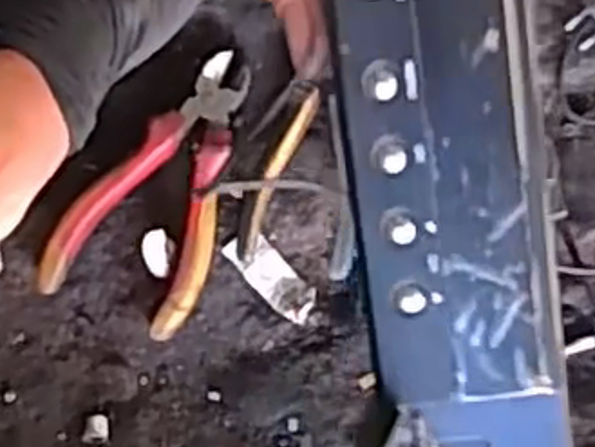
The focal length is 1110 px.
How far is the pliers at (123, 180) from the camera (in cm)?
67.2
